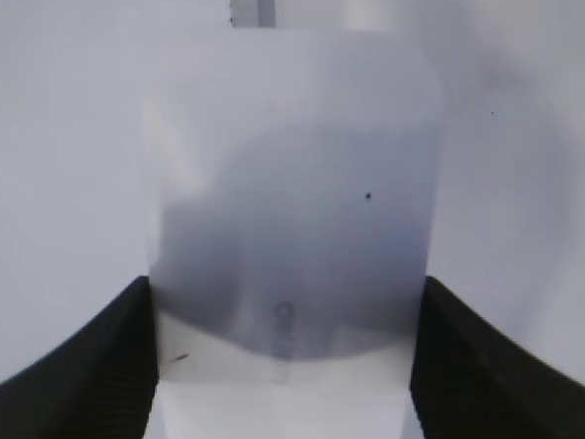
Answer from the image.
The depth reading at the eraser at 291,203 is 101 millimeters.
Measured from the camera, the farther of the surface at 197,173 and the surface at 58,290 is the surface at 58,290.
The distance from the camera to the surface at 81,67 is 296 millimeters.
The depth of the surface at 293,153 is 98 millimeters.
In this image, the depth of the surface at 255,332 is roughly 112 millimeters.
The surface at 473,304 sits 351 millimeters from the camera.
